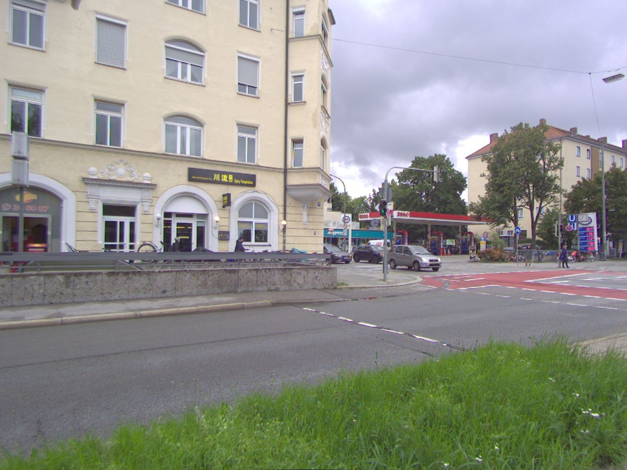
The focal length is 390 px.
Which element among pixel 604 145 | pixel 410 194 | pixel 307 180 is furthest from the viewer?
pixel 410 194

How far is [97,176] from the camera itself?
16511 millimetres

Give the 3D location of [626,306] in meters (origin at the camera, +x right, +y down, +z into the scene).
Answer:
(7.59, 1.68, 9.46)

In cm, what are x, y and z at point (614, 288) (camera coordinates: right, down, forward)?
(1056, 179, 1366)

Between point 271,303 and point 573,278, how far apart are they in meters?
14.5

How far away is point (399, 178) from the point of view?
262 ft

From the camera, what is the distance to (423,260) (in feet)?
76.0

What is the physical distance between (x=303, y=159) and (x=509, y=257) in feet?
76.2

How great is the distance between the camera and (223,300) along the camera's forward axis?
9459 mm

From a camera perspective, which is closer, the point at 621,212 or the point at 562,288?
the point at 562,288

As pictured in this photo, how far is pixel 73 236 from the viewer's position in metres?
16.2

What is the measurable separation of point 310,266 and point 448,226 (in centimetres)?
6963

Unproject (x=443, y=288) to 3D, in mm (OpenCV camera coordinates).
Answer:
(4383, 1758, 13119)

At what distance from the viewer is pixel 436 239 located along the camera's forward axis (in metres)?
56.6

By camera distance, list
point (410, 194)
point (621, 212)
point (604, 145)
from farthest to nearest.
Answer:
point (410, 194), point (604, 145), point (621, 212)

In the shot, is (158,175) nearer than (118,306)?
No

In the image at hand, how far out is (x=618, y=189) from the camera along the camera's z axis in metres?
46.0

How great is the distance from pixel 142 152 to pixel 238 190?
4.78 m

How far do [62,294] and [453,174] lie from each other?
73.7 meters

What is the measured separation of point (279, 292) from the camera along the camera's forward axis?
36.5 feet

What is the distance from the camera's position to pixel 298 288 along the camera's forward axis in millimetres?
11736

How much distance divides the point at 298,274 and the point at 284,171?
1023cm
